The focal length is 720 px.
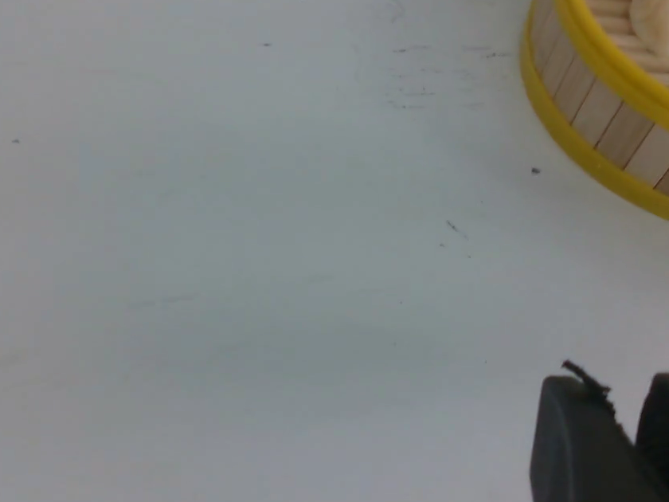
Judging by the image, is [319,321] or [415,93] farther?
[415,93]

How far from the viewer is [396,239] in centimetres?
35.0

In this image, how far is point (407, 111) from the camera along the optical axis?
0.40m

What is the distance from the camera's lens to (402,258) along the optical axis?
1.132ft

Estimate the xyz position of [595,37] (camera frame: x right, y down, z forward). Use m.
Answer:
(0.125, -0.102, 0.344)

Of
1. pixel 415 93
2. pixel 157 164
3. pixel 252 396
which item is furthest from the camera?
pixel 415 93

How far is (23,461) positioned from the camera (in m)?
0.28

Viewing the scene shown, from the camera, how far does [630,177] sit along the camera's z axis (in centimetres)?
36.6

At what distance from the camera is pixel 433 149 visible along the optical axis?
0.38 metres

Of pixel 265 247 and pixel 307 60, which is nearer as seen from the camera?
pixel 265 247

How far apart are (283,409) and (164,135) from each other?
0.16 metres

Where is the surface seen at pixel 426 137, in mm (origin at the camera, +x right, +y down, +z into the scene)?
(50, -61, 387)

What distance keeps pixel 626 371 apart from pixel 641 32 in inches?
7.67

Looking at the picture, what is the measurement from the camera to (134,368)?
11.98 inches

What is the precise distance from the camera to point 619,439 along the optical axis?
0.09m

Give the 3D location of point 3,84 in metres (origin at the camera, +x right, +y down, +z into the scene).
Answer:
(-0.173, -0.087, 0.380)

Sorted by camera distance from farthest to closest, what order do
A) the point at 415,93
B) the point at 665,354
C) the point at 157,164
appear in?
the point at 415,93 → the point at 157,164 → the point at 665,354

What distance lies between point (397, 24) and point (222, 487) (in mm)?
286

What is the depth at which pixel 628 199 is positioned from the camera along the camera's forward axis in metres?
0.38

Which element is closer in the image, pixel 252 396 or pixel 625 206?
pixel 252 396

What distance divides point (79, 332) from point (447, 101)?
0.752 feet

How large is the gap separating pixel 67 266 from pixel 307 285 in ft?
0.36

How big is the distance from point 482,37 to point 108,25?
0.22 m
